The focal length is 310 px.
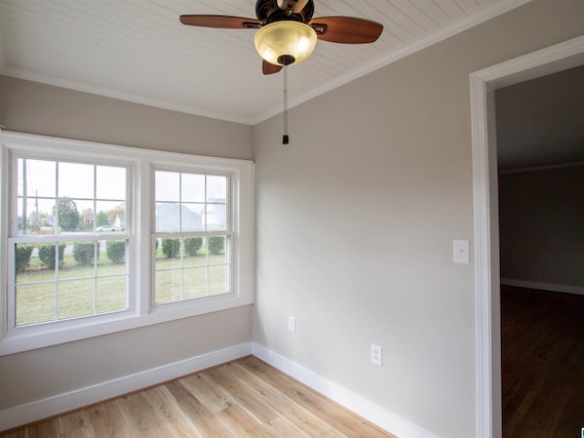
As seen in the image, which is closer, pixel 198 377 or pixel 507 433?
pixel 507 433

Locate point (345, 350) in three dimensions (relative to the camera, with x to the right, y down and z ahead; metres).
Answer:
(0.41, 1.01, 2.37)

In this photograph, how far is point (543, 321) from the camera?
4420mm

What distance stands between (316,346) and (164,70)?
2.45m

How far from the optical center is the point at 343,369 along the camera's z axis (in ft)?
7.81

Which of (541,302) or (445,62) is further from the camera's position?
(541,302)

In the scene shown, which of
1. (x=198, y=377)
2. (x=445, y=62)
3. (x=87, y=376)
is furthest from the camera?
(x=198, y=377)

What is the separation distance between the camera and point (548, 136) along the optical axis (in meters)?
4.09

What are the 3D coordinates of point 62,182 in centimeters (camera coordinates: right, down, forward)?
(-179, -29, 229)

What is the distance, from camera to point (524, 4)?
152 cm

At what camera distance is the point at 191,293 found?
2.94 m

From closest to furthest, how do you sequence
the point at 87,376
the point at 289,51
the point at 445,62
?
the point at 289,51, the point at 445,62, the point at 87,376

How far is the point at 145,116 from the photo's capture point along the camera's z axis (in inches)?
103

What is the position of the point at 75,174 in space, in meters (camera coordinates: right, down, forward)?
(-1.72, -0.35, 2.34)

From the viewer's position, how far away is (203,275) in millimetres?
3034

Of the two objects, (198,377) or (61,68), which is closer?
(61,68)

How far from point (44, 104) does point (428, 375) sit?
320 cm

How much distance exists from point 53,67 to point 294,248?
2242 millimetres

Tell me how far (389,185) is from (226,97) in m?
1.60

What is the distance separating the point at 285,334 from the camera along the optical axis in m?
2.88

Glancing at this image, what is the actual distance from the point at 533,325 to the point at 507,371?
182 cm

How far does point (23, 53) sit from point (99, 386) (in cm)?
242

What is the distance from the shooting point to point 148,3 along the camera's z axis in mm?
1475
